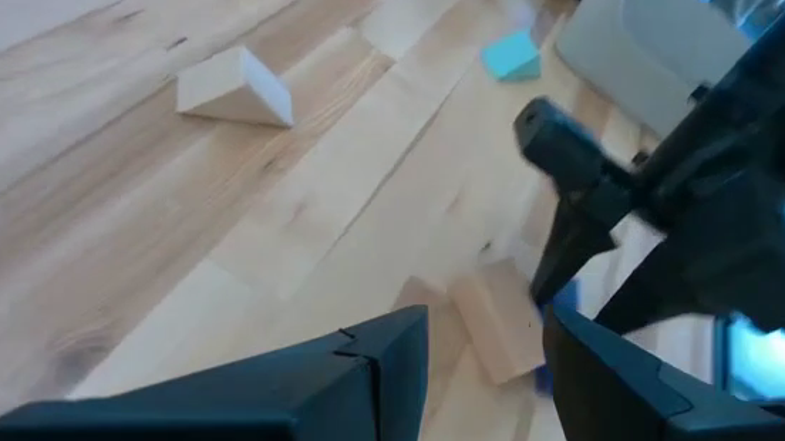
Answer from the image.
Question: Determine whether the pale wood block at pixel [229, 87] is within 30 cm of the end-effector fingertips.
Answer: yes

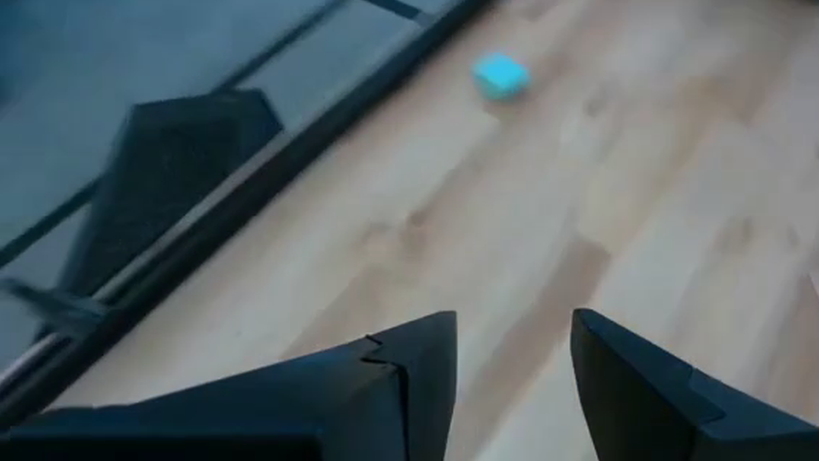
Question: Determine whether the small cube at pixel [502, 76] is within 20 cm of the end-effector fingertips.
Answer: no

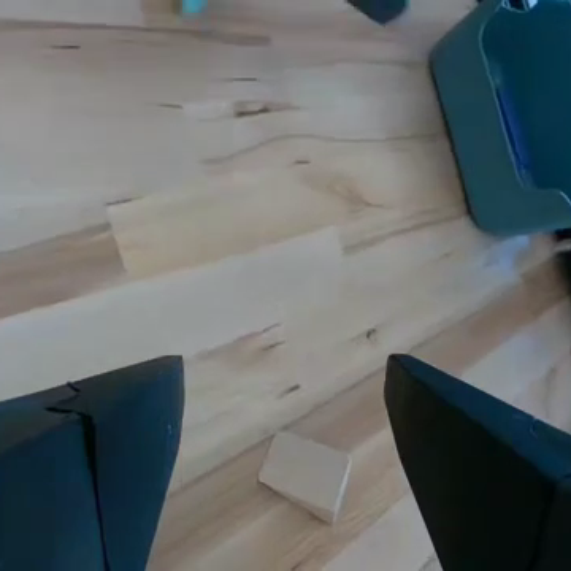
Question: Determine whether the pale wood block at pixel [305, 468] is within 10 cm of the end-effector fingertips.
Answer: no

